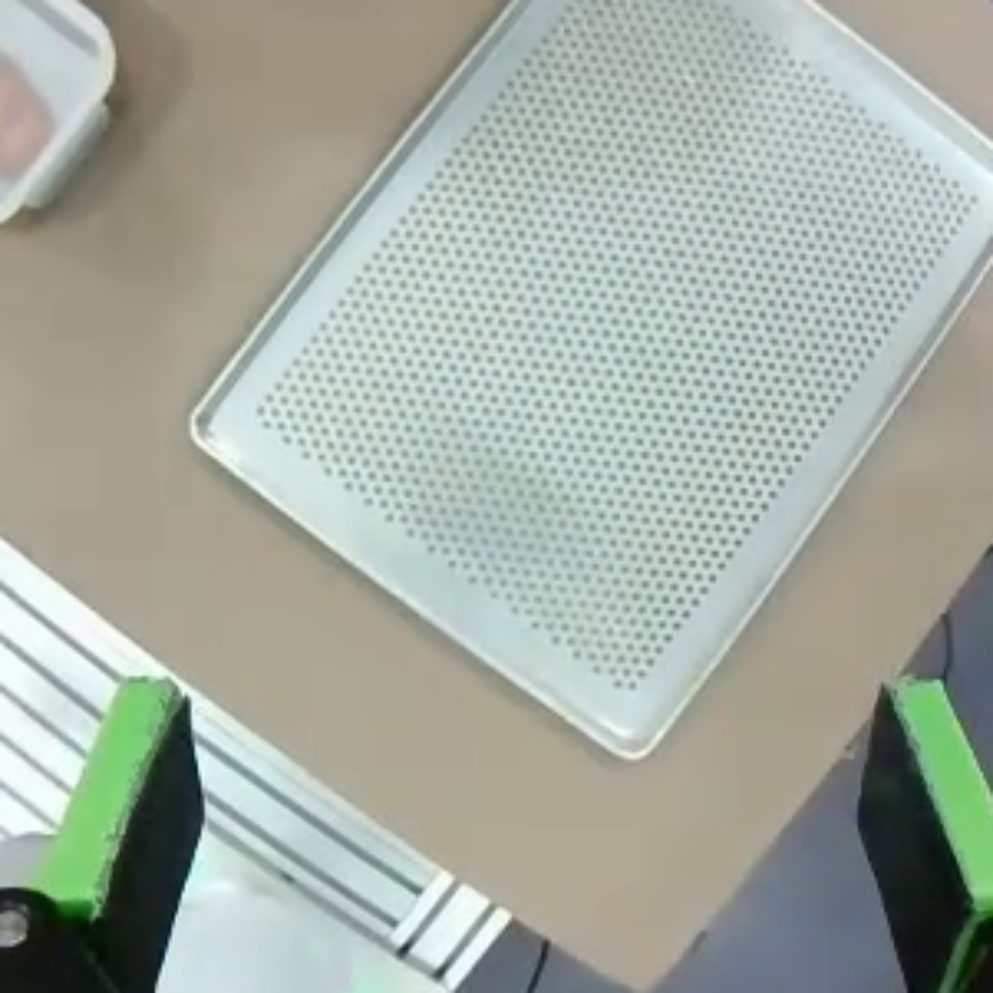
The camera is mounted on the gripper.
Query: How much is the width of the tray (m)? Digits only.
Result: 0.308
Query: How much distance separates the camera from the tray (m)? Digits only.
Result: 0.647
